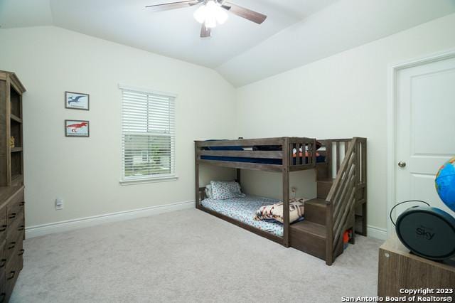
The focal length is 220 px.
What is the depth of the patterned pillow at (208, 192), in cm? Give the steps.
Endpoints: (208, 184), (208, 198)
Physical span ~ 24.6 cm
Span in the image = 198 - 184 = 14 px
Distance from the camera = focal length * physical span / span in the image = 220 * 24.6 / 14 = 386.6 cm
